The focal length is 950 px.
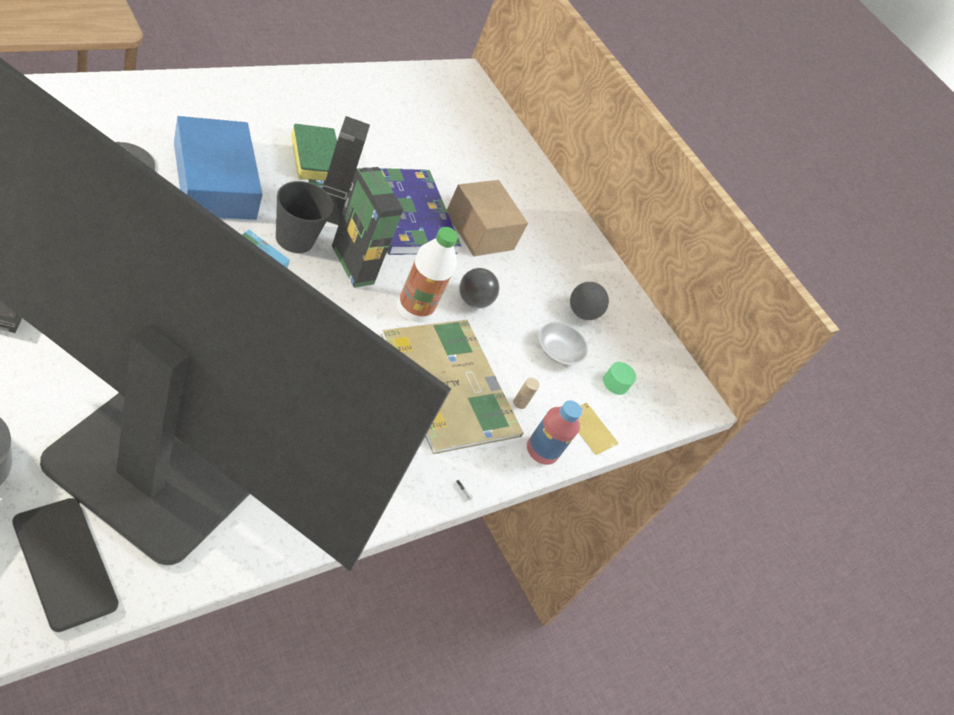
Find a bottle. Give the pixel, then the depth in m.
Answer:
(428, 277), 1.430 m

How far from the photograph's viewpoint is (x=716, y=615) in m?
2.445

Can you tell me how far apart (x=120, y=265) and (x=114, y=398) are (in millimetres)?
328

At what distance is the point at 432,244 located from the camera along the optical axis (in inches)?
55.65

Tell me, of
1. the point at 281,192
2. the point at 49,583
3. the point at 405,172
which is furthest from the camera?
the point at 405,172

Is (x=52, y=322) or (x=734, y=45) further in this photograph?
(x=734, y=45)

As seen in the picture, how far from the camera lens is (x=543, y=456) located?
4.607 ft

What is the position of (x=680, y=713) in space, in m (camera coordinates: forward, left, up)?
(2.237, -0.480, -0.840)

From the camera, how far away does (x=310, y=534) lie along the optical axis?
1070 millimetres

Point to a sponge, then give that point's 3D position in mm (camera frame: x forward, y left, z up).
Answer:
[312,150], at (1628, 281, 355)

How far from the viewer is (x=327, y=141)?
1.656m

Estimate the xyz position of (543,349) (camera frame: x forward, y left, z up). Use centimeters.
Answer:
(153.5, -10.7, 1.2)

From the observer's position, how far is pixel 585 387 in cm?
154.6

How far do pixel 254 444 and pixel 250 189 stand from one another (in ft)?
1.931

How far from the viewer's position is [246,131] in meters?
1.556

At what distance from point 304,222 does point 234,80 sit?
0.441 meters

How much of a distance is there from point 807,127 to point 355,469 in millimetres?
3807

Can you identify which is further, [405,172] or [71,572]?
[405,172]

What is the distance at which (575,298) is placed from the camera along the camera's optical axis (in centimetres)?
160.5
